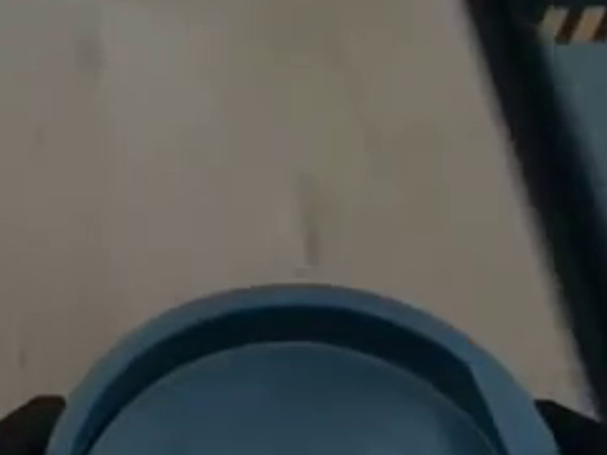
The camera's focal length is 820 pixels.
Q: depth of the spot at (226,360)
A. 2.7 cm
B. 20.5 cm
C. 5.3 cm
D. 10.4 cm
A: D
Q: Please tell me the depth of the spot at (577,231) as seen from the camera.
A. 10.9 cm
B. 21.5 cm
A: B
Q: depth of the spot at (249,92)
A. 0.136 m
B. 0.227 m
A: B
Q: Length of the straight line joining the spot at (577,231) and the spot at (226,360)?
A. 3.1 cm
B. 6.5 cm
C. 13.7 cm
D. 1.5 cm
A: C
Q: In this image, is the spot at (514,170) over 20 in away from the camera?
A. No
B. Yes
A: A
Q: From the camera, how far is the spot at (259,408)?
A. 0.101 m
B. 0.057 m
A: A
